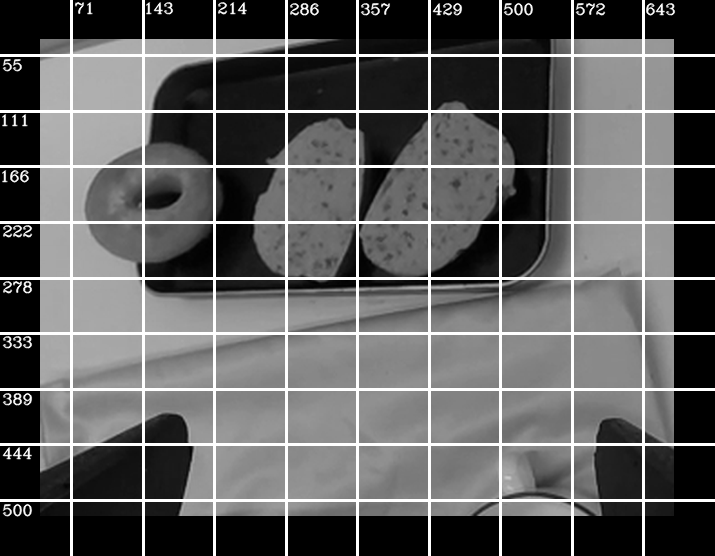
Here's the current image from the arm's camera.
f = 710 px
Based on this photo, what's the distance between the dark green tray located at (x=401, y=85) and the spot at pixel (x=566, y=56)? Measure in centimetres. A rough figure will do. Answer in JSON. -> {"estimate_cm": 11}
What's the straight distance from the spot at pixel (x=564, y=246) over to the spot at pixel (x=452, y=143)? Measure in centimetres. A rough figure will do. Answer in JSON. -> {"estimate_cm": 9}
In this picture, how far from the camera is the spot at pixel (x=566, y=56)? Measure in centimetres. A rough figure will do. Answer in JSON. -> {"estimate_cm": 45}
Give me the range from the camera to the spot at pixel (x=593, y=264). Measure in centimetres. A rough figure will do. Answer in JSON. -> {"estimate_cm": 42}
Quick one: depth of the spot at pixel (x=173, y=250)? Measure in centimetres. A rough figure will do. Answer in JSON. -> {"estimate_cm": 52}
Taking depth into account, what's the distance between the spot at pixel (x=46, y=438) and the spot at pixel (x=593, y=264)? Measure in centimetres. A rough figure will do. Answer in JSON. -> {"estimate_cm": 43}
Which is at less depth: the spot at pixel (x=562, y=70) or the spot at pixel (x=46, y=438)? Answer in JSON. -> {"estimate": "spot at pixel (x=562, y=70)"}
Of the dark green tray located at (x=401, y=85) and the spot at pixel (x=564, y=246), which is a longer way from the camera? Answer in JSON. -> {"estimate": "dark green tray located at (x=401, y=85)"}
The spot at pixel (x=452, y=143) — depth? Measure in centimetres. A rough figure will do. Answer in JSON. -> {"estimate_cm": 45}
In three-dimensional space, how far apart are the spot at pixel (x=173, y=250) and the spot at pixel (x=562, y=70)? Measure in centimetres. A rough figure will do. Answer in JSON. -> {"estimate_cm": 29}
